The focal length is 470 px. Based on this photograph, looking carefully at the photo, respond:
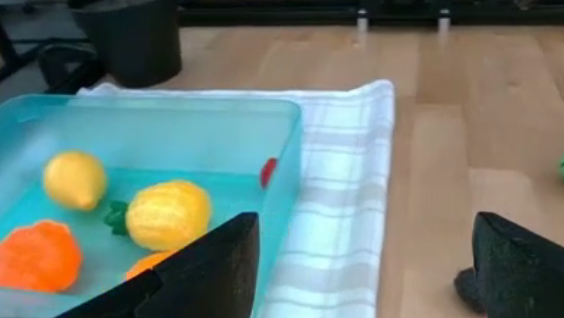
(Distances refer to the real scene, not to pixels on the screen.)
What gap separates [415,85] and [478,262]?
409mm

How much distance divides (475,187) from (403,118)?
0.368 ft

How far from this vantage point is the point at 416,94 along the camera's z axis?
1.540ft

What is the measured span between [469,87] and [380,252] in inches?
9.71

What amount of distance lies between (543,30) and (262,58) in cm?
35.4

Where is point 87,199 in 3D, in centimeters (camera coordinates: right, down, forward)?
(-14.3, 3.0, 35.8)

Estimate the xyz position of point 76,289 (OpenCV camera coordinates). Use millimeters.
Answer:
(-132, 85, 316)

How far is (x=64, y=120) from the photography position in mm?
415

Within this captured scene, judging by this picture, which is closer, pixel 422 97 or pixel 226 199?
pixel 226 199

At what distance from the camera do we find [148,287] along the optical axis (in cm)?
7.2

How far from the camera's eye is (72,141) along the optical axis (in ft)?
1.395

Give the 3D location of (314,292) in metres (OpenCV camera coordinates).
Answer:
(0.020, 0.082, 0.285)

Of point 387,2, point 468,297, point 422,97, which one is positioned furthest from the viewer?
point 387,2

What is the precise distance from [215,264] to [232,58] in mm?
534

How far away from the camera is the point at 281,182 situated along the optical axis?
11.54 inches

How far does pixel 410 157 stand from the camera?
0.387 m

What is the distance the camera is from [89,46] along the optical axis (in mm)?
591

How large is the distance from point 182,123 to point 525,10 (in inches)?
18.05

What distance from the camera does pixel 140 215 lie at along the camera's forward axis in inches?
12.15

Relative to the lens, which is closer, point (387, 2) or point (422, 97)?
point (422, 97)

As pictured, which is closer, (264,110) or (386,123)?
(264,110)

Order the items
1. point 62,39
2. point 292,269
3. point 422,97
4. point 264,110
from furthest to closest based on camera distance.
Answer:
point 62,39 > point 422,97 > point 264,110 > point 292,269

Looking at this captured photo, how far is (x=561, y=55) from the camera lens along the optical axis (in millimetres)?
497
